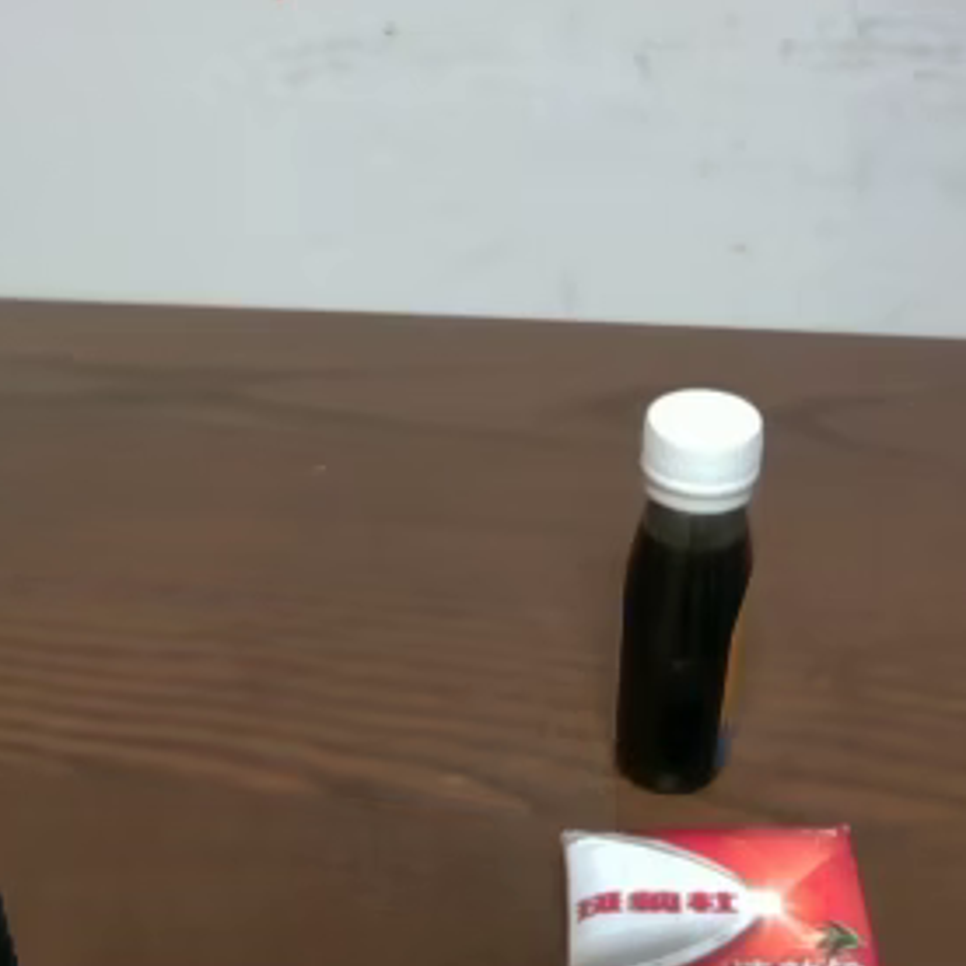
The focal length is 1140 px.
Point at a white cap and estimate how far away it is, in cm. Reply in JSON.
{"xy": [705, 425], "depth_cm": 28.0}
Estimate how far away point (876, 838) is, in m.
0.32
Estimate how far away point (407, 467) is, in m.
0.49
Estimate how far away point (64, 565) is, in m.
0.43
